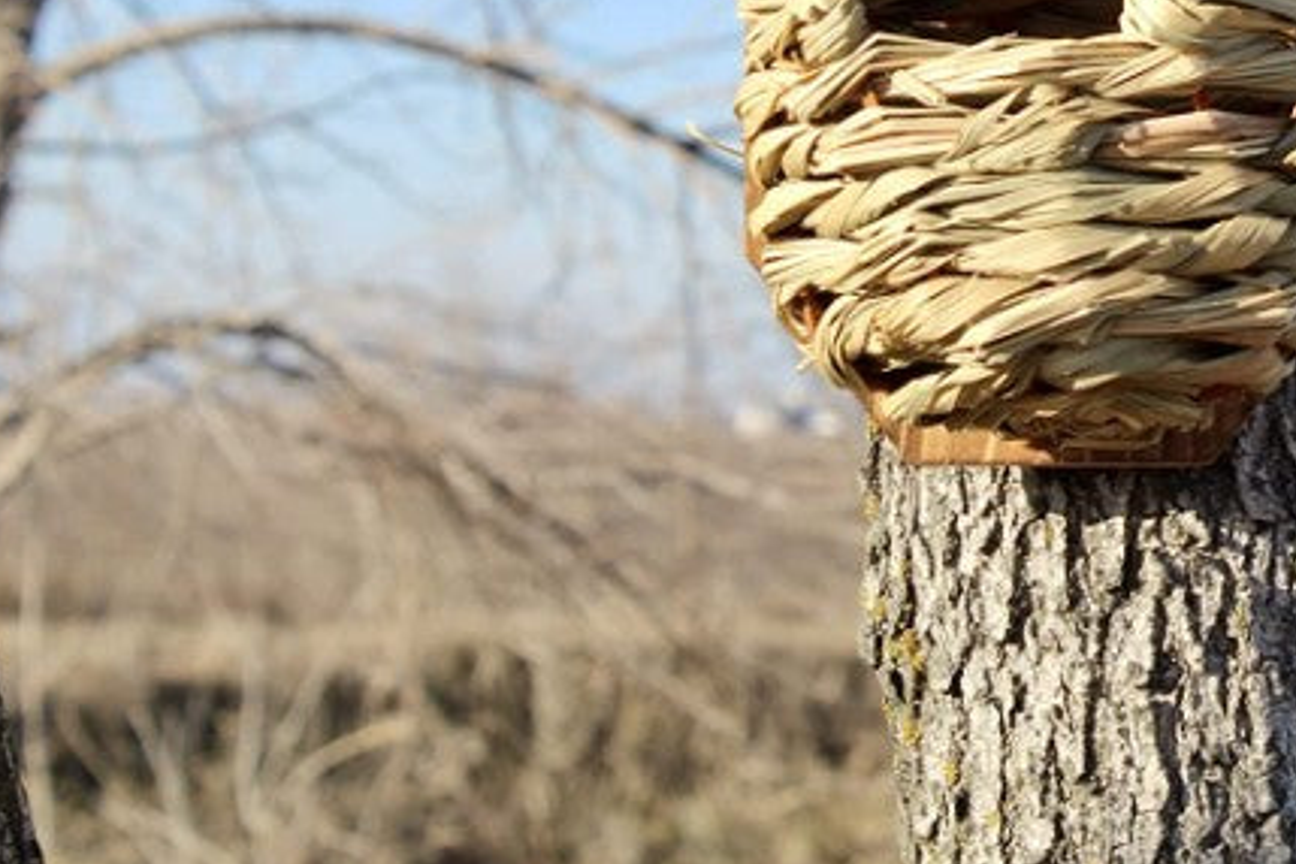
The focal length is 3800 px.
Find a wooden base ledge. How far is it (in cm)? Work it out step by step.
Location: (1064, 451)
Endpoints: (895, 451), (1240, 430)
Apparent span = √((1240 - 895)² + (451 - 430)²) = 346 px
True span ≈ 6.3 cm
Distance = focal length · true span / apparent span = 3800 · 6.3 / 346 = 69.2 cm
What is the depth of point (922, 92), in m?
0.669
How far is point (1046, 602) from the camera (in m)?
0.698
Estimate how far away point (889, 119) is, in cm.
67.0
